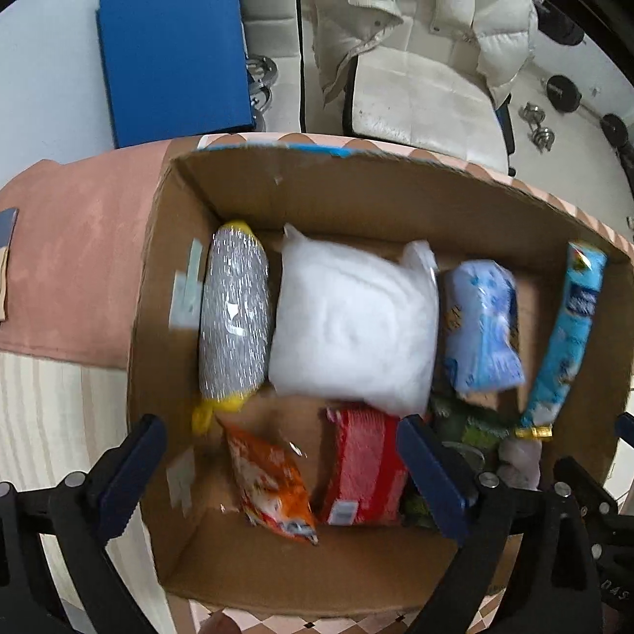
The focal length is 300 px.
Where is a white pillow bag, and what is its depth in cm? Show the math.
Position in the image: (350, 322)
Endpoints: (346, 400), (365, 250)
Size in pixels = sqrt((365 - 346)^2 + (400 - 250)^2) = 151 px
Physical size ≈ 8.8 cm
Distance from the camera = focal length * physical size / size in pixels = 300 * 8.8 / 151 = 17.5 cm
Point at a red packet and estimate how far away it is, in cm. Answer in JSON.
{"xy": [364, 471], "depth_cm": 18.7}
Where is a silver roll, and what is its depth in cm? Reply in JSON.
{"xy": [234, 312], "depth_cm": 18.0}
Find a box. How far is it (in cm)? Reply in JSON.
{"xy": [161, 272], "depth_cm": 14.0}
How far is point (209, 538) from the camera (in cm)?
18.8
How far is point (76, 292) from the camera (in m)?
0.24
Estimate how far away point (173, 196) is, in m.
0.13
